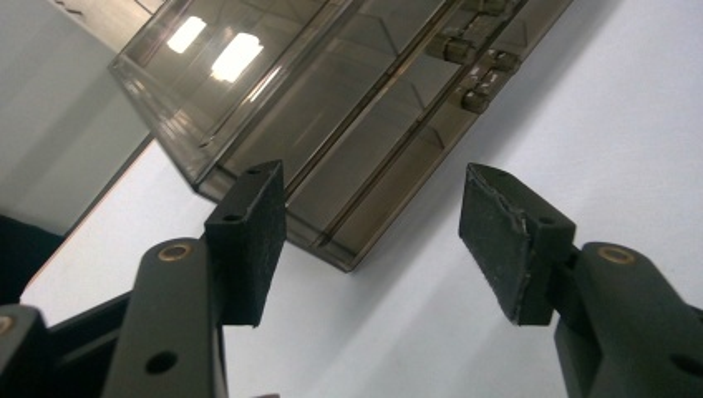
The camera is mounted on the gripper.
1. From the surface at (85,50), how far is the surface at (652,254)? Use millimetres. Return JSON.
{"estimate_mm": 1646}
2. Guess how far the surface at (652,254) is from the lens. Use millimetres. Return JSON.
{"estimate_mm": 136}
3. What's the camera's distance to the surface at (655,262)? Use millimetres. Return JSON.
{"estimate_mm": 135}
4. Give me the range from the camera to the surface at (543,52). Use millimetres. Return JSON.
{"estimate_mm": 193}
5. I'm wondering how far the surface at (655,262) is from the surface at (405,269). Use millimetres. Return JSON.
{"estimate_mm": 99}
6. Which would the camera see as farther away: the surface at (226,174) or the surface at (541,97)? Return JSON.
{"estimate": "surface at (541,97)"}
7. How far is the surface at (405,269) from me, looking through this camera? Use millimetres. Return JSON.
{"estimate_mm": 177}
